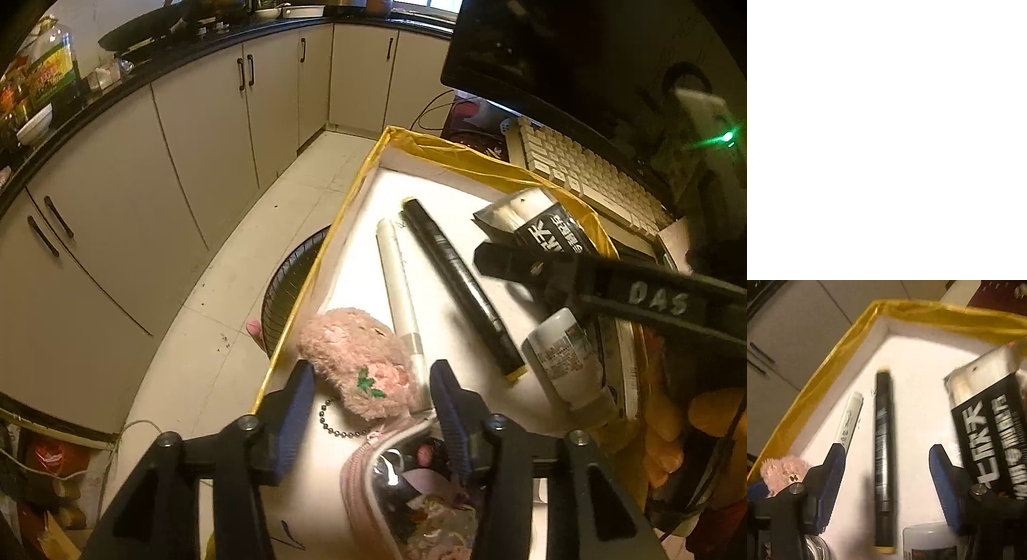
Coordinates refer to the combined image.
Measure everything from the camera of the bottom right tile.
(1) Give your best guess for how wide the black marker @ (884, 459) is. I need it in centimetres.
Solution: Probably around 1.5 centimetres.
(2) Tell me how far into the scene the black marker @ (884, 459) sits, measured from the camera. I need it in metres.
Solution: That's 0.140 metres.
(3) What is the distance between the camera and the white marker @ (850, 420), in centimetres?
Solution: Around 18.2 centimetres.
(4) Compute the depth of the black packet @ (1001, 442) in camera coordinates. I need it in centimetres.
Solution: It's about 8.5 centimetres away.
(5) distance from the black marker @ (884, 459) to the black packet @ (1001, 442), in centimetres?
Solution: ~8.1 centimetres
